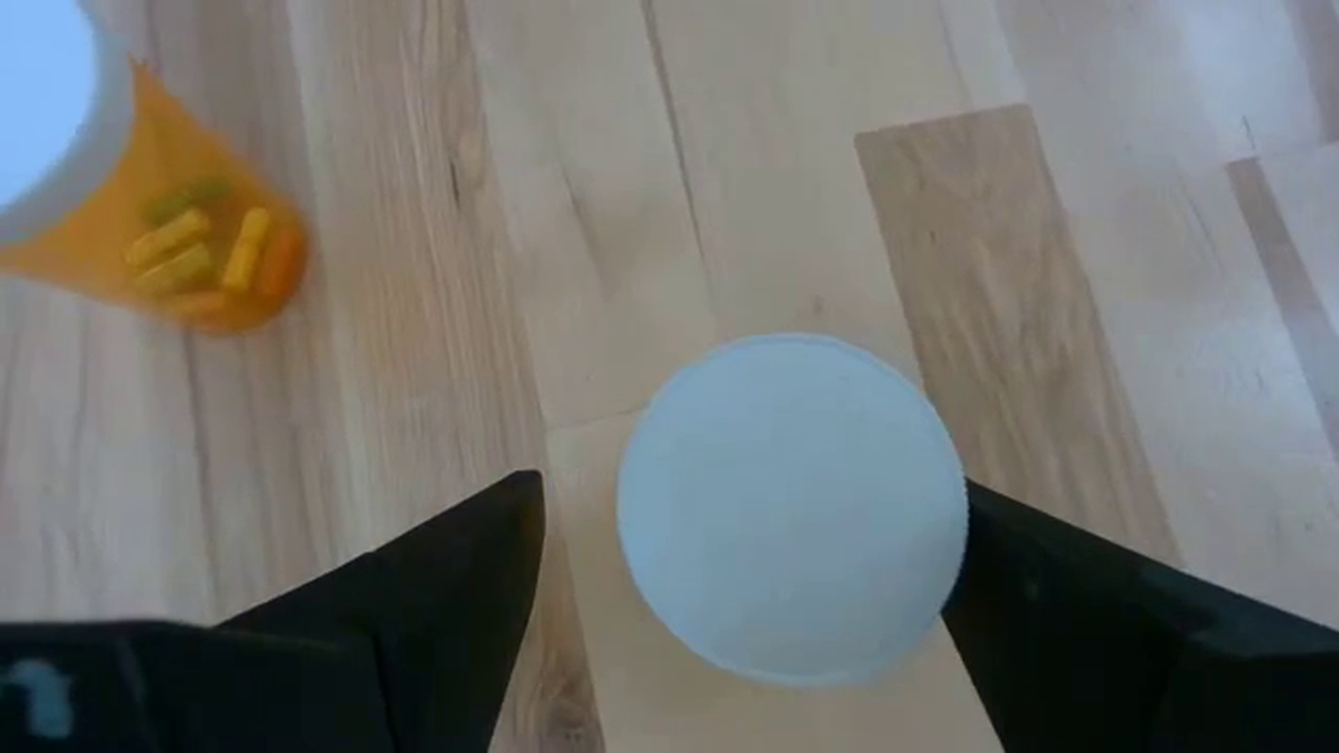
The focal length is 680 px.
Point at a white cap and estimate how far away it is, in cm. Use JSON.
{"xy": [791, 488], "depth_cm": 8.6}
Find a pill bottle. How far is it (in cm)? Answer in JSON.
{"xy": [147, 222], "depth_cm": 11.0}
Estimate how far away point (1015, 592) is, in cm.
7.9
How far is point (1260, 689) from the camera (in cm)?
4.9
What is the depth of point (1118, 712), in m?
0.063
